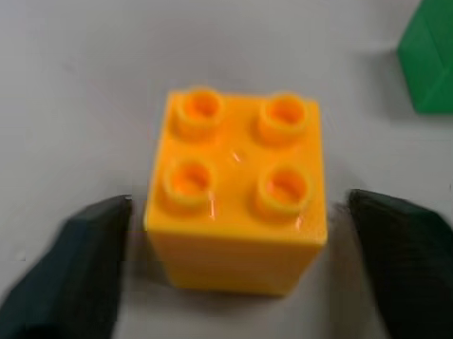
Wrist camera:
width of the yellow cube: 1.3 in
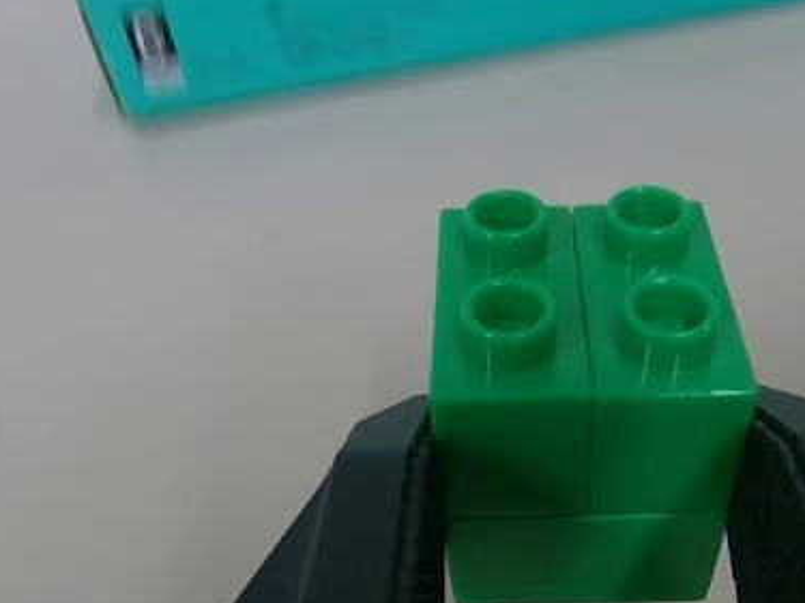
width of the green cube: 1.2 in
